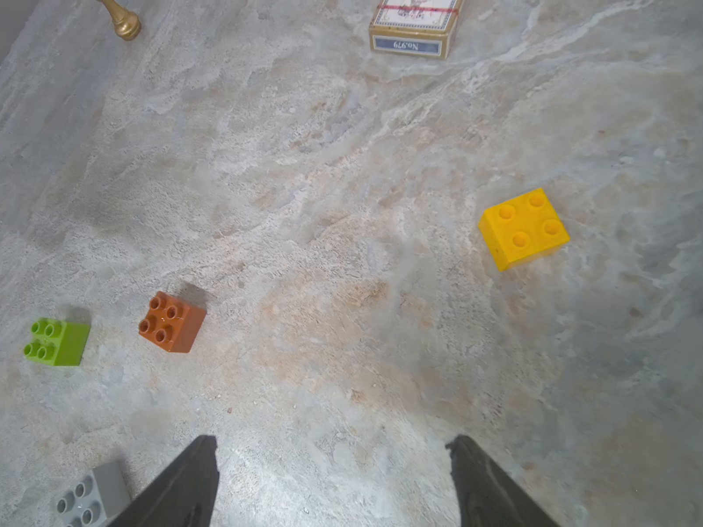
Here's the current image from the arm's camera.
What's the spatial distance between point 173,476 and point 606,91?
(A) 422 mm (B) 287 mm
=> (B)
How far would I have to move to get from point 175,288 to point 456,114 in a straight line?
(A) 245 mm (B) 405 mm
=> (A)
Is distance camera to point 456,114 smaller than 300 mm?
(A) Yes (B) No
=> (A)
Can you tell how far point 552,359 is from the camera?
(A) 521 mm (B) 295 mm (C) 167 mm
=> (C)
If you measured from the camera, would point 606,91 or point 173,476 be closer?
(A) point 606,91 (B) point 173,476
=> (B)
Guess how far point 322,453 is from the lens.
(A) 55 mm (B) 310 mm (C) 174 mm (D) 98 mm
=> (C)
How far is point 182,92 from where the picture was taken?
(A) 582 mm (B) 288 mm (C) 2372 mm (D) 1175 mm
=> (B)
Tell me how far it is between point 182,92 and point 552,359.
(A) 184 mm (B) 365 mm
=> (B)
